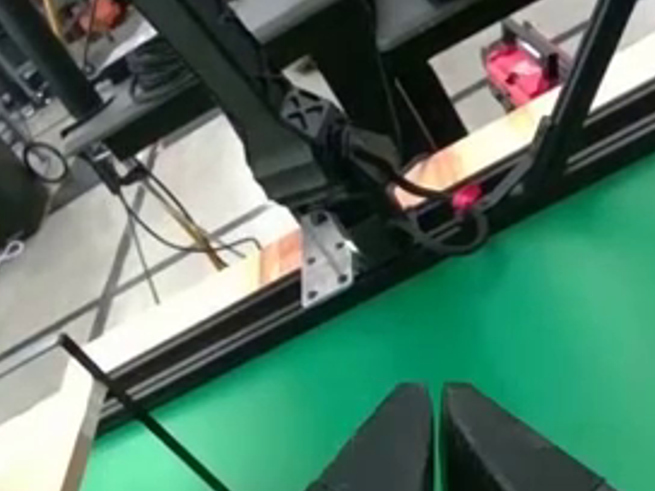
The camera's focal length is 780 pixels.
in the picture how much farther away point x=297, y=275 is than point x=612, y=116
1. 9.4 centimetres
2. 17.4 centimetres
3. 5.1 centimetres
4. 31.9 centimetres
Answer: 1. 9.4 centimetres
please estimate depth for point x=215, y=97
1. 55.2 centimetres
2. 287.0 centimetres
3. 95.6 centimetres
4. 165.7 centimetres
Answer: 1. 55.2 centimetres
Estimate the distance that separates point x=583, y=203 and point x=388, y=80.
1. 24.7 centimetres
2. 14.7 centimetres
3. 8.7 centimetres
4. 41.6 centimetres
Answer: 4. 41.6 centimetres
